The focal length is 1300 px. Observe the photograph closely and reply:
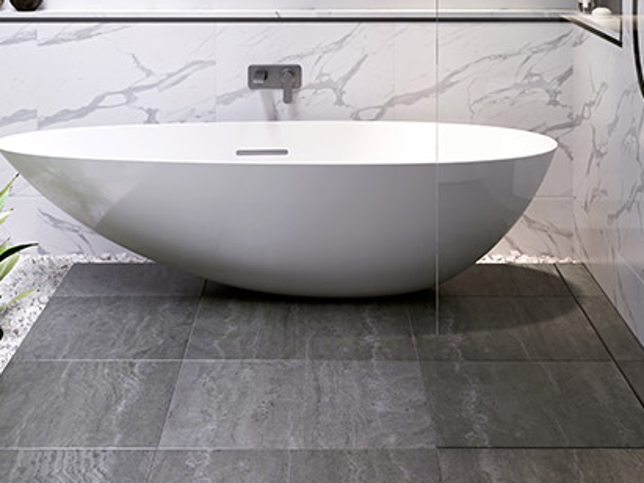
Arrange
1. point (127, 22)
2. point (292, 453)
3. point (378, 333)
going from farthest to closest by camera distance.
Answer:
point (127, 22) → point (378, 333) → point (292, 453)

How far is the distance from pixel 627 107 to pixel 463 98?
55 cm

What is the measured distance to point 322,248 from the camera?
4754 millimetres

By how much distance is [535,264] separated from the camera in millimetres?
3686

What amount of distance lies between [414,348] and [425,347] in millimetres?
314

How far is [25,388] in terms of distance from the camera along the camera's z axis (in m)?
4.11

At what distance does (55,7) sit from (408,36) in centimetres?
173

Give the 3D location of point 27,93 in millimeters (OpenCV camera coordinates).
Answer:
(-1334, -670, 5885)

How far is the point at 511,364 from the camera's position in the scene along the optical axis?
372cm

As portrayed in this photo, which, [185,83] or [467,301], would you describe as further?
[185,83]

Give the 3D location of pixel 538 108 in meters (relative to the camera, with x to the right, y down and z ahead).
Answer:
(0.60, -0.37, 3.61)

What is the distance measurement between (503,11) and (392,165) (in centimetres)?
109

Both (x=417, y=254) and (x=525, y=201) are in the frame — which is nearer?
(x=525, y=201)

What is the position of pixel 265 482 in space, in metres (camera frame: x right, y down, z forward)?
(-0.15, 0.63, 3.37)

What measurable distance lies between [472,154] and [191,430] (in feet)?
3.73

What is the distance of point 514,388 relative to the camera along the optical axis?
3710 mm

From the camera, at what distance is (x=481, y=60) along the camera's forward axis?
3.57 metres

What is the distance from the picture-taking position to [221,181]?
4725mm

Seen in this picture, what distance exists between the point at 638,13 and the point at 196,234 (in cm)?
190

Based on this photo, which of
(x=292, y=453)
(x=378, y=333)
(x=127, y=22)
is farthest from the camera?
(x=127, y=22)

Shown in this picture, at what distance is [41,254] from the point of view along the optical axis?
235 inches

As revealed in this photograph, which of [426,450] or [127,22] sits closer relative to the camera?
[426,450]

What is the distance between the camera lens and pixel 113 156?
17.9 feet
